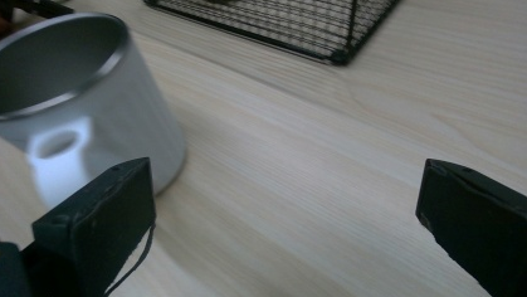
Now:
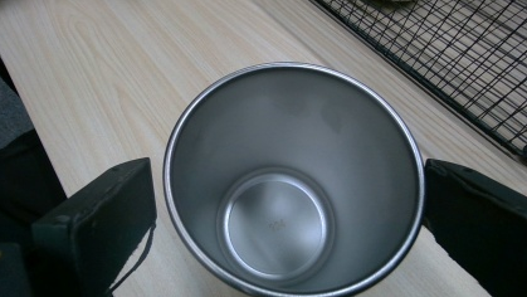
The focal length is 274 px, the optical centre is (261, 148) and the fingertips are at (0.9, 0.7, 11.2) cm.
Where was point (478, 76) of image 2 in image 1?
[293, 20]
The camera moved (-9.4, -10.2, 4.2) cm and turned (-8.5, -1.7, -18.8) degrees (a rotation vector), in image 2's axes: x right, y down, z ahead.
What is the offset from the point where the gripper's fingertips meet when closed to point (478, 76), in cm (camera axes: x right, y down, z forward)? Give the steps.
Match in image 1: (293, 20)
Lens distortion: small
Corrected for the turn = (293, 20) rotated by (8.5, 1.7, 18.8) degrees = (354, -13)
Parallax in x = 354 - 478 = -124 px
Pixels from centre = 354 - 261 = 93 px
Depth = (focal length * move right - pixels from centre * move ahead) / parallax = (274 * (-9.4) - 93 * 4.2) / (-124) = (-2575.6 - 390.6) / (-124) = -2966.2 / (-124) = 23.9 cm
Right of the camera ~ 19.1 cm
Down from the camera ~ -6.4 cm
Offset = (right, down, depth) - fingertips = (19.1, -6.4, 23.9) - (0.9, 0.7, 11.2) = (18.2, -7.1, 12.7) cm
Between the fingers? no
